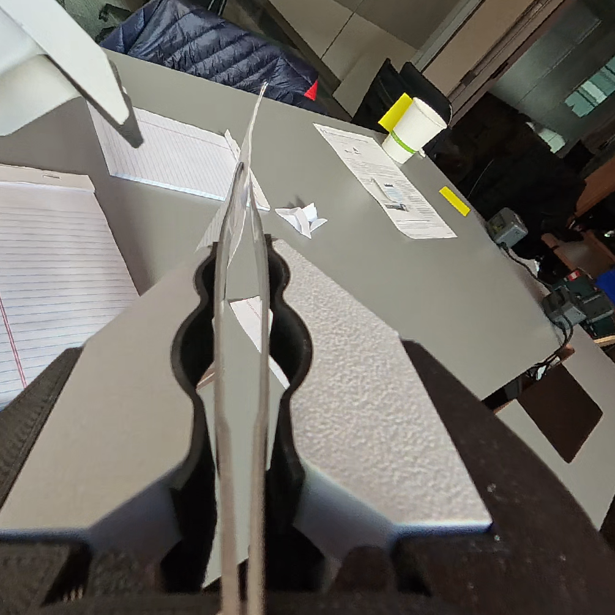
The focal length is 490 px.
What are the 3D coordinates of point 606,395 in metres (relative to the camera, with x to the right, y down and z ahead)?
(0.504, 0.150, 0.930)

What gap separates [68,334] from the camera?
0.311m

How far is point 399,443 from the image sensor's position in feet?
0.256

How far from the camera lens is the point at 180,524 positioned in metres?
0.072

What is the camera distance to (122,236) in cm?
40.2

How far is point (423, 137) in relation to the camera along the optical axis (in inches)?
40.59

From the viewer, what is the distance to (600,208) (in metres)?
4.491

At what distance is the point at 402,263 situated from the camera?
2.421 ft

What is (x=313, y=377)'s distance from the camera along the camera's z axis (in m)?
0.089

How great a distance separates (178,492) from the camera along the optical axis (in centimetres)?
6.9
